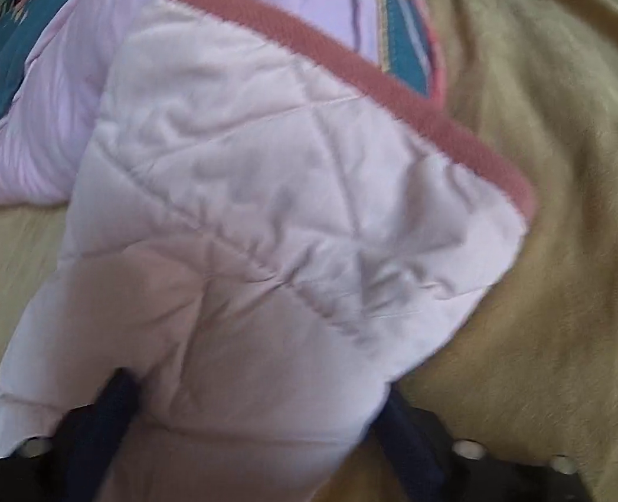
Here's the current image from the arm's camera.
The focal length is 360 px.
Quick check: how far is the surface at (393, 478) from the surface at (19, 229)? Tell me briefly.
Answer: ~43.3 centimeters
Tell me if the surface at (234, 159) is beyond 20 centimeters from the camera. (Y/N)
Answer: N
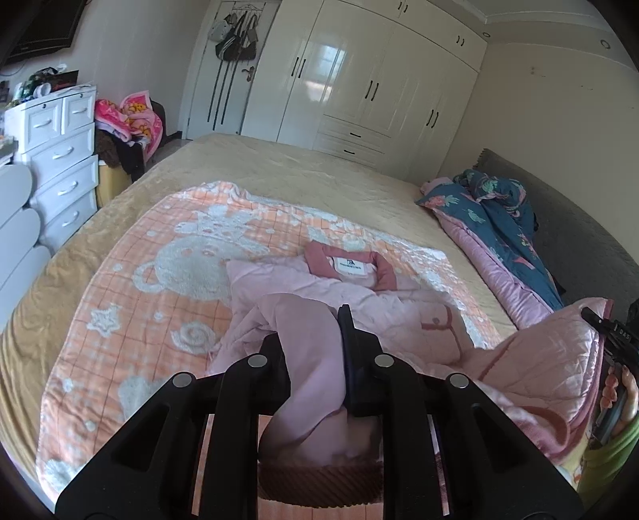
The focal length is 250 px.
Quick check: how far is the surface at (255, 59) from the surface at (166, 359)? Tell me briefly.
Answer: ~310.0 centimeters
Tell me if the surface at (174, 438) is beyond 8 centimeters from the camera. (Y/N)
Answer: N
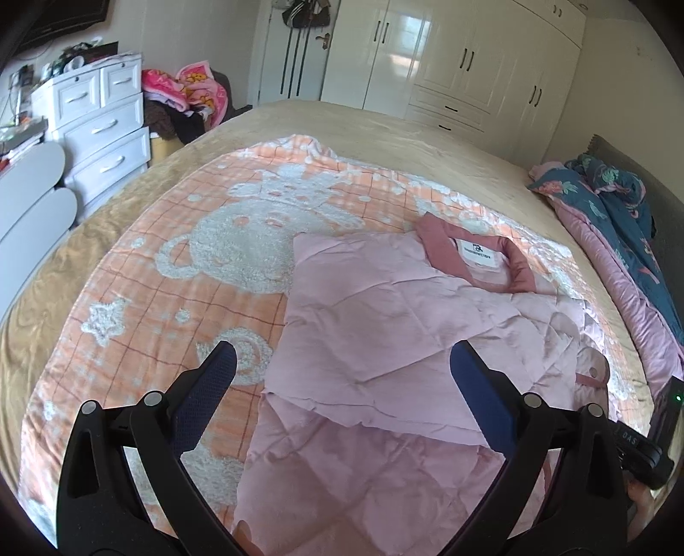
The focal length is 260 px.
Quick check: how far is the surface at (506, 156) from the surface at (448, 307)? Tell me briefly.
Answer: ~277.8 centimeters
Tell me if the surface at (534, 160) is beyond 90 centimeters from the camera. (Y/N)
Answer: Y
